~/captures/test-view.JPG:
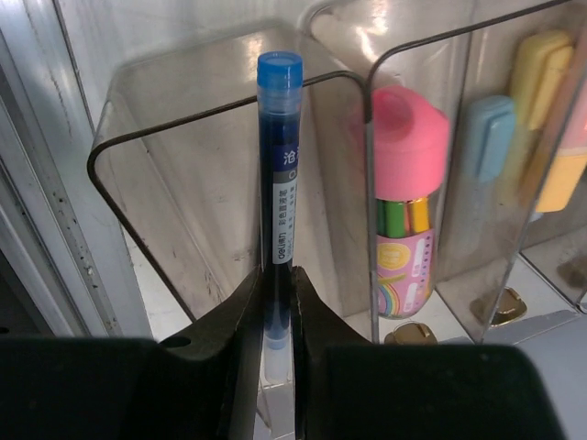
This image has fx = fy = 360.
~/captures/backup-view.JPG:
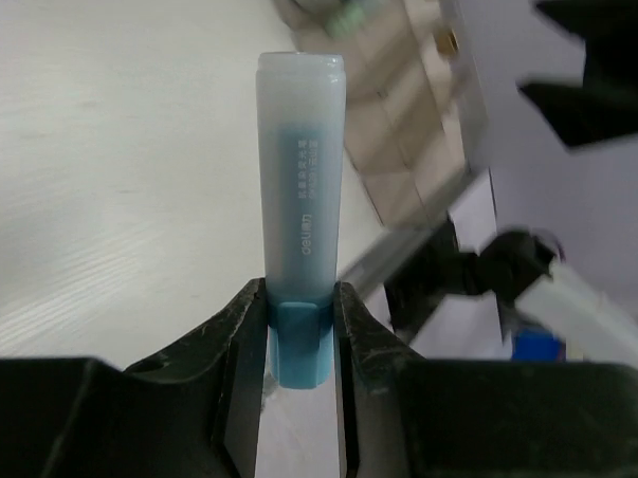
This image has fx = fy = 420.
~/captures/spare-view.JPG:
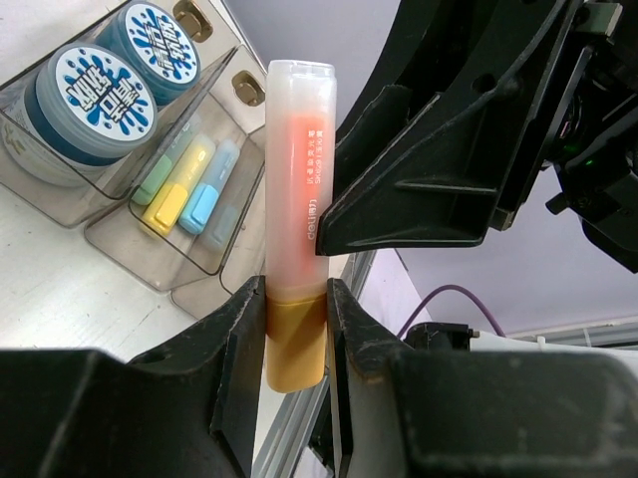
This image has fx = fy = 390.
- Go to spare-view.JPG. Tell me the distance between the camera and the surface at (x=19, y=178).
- 24.2 cm
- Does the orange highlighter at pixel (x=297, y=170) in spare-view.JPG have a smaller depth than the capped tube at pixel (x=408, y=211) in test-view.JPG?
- yes
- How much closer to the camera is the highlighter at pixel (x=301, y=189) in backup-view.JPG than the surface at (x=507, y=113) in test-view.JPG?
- 7.1 cm
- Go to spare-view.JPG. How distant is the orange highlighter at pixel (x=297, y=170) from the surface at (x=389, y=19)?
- 47.5 cm
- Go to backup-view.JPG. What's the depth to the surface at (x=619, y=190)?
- 65.0 cm
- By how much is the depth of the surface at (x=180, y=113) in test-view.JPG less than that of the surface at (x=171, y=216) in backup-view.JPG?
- 17.8 cm
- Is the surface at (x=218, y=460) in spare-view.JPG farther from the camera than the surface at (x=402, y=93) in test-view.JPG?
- no
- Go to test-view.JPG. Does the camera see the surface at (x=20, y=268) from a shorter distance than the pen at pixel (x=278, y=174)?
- no
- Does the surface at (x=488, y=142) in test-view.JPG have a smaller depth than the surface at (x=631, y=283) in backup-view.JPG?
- yes
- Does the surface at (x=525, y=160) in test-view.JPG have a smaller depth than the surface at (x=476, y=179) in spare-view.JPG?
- no
